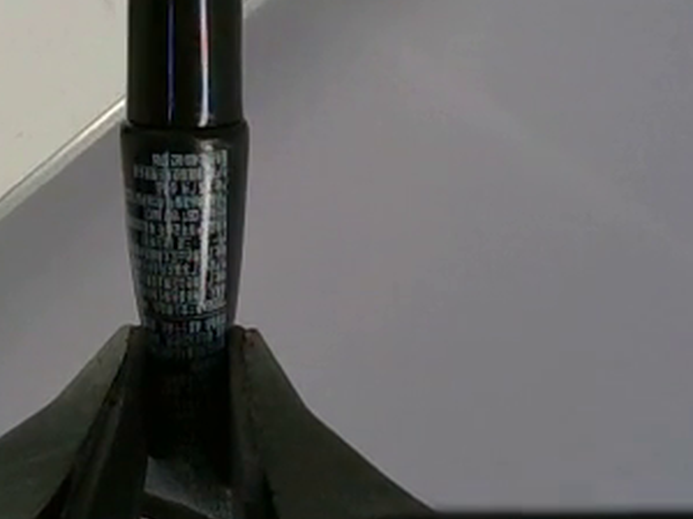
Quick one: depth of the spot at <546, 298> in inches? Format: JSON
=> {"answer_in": 15.4}
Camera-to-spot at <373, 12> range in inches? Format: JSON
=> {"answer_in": 18.7}
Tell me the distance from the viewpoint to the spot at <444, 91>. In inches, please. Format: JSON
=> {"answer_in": 17.5}
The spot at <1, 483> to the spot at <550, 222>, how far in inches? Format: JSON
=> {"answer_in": 13.8}
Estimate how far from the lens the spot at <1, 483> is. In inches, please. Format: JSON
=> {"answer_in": 3.0}
